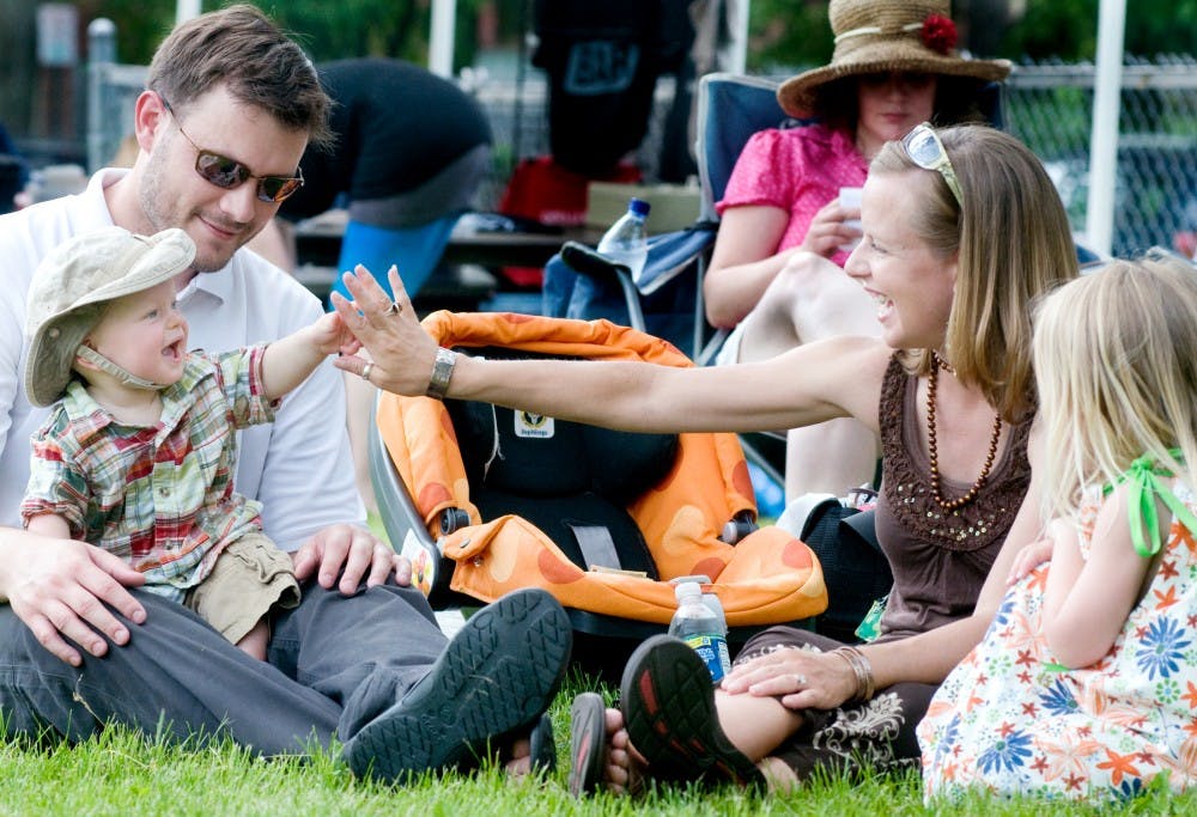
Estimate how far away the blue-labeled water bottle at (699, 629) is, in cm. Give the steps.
Edge pixels: (704, 577), (716, 684)
True size ≈ 21.3 cm
Size in pixels = √((716 - 704)² + (684 - 577)²) = 108 px
Focal length ≈ 3320 px
Distance = focal length · true size / size in pixels = 3320 · 21.3 / 108 = 654.8 cm
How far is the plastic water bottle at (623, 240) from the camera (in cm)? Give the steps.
Edge pixels: (649, 204), (607, 259)
True size ≈ 22.4 cm
Size in pixels = √((649 - 607)² + (259 - 204)²) = 69 px
Distance = focal length · true size / size in pixels = 3320 · 22.4 / 69 = 1077.8 cm
